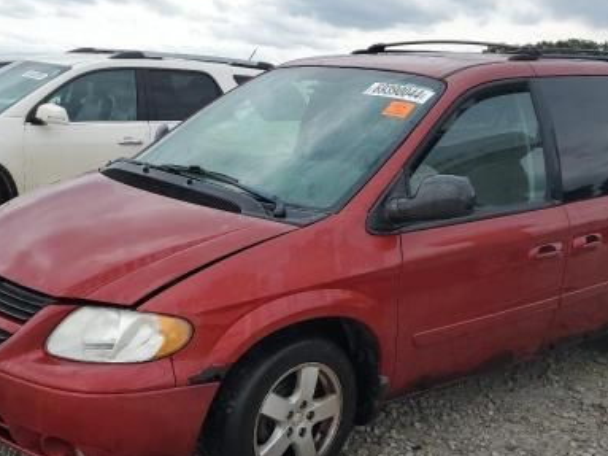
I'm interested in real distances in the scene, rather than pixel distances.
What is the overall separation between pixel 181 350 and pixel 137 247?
450 millimetres

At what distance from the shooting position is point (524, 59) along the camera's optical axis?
429cm

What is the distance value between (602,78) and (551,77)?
474 mm

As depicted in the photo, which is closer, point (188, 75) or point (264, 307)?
point (264, 307)

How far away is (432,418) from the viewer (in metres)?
4.23

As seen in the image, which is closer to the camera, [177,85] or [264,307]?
[264,307]

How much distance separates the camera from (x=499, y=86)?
4.00 meters

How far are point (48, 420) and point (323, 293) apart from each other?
42.8 inches

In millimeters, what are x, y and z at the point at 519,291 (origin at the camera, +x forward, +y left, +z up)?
(3949, -997, -294)

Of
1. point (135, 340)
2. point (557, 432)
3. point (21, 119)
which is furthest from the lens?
point (21, 119)

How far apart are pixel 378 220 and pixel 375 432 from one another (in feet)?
3.87

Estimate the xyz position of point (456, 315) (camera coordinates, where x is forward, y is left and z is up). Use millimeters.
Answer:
(3716, -664, -381)

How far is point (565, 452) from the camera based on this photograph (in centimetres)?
402

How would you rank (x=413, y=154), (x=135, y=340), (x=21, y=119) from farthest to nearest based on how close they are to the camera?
(x=21, y=119) → (x=413, y=154) → (x=135, y=340)

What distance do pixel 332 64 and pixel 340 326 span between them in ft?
5.02

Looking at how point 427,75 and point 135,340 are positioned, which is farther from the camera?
point 427,75

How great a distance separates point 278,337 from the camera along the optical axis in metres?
3.20

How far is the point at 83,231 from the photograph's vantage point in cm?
328

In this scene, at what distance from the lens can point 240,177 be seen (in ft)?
12.3

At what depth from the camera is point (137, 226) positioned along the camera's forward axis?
3278 mm

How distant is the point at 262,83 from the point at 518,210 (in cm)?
153

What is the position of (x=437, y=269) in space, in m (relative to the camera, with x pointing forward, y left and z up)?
(3.57, -0.56, -0.17)

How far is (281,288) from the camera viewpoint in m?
3.11
